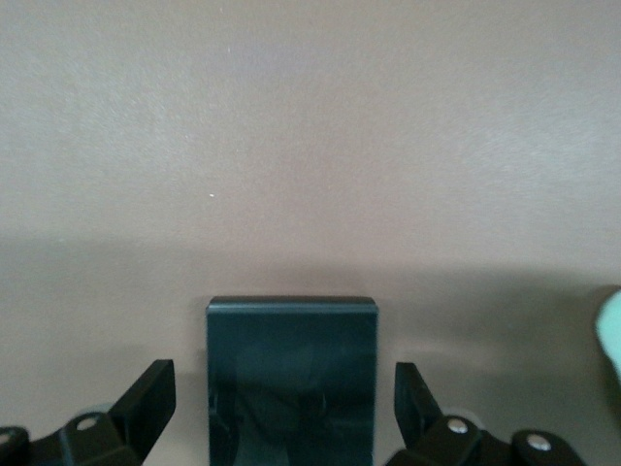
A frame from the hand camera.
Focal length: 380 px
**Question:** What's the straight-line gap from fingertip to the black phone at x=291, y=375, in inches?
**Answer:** 0.2 inches.

